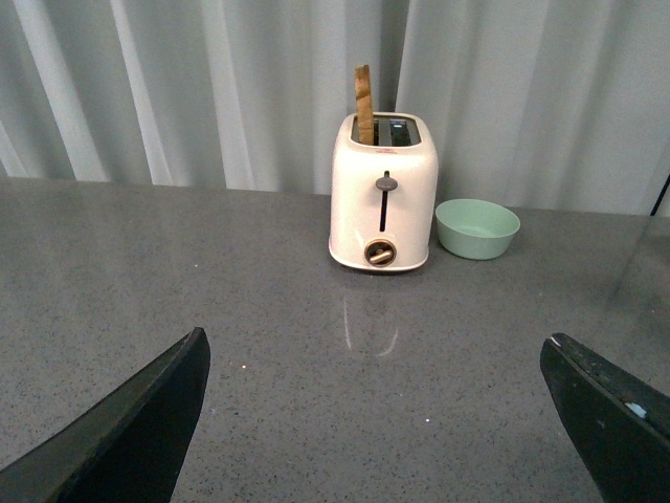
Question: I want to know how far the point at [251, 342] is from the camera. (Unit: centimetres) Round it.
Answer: 45 cm

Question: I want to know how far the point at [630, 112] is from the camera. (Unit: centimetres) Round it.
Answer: 65 cm

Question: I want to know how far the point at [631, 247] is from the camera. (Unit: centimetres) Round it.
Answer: 64 cm

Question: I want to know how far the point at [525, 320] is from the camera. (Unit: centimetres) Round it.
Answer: 49 cm

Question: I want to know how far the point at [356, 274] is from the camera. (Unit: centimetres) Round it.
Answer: 56 cm

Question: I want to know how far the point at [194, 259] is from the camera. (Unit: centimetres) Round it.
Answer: 59 cm

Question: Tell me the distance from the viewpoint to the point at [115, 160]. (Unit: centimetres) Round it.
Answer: 81 cm

